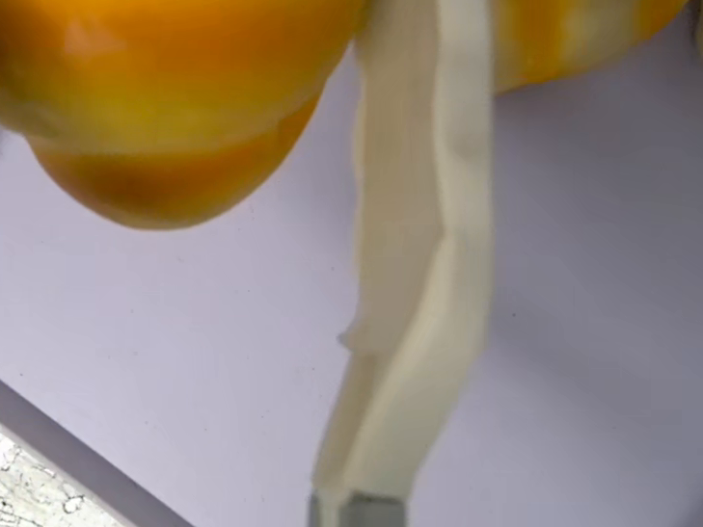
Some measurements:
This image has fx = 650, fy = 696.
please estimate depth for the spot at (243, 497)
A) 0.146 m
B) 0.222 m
B)
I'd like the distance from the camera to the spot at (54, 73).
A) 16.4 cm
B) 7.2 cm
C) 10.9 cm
B)
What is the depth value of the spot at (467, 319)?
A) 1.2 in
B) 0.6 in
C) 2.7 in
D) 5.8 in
C)
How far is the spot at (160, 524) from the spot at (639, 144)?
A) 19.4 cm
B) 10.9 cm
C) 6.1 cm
A)
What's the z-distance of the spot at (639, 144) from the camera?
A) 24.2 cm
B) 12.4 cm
A)
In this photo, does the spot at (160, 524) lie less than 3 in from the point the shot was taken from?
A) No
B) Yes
A)
